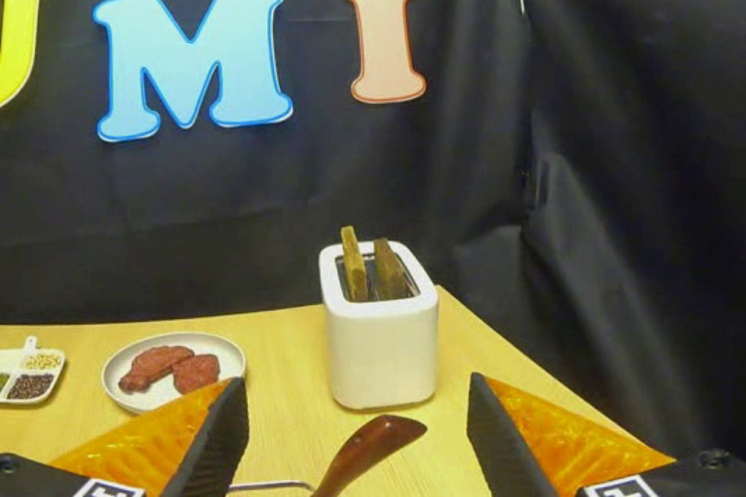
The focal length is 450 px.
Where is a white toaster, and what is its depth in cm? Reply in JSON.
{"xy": [378, 331], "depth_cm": 42.9}
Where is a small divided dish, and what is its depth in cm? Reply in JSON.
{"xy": [13, 377], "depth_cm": 45.1}
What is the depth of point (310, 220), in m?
0.869
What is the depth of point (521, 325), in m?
0.917
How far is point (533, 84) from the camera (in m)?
0.892
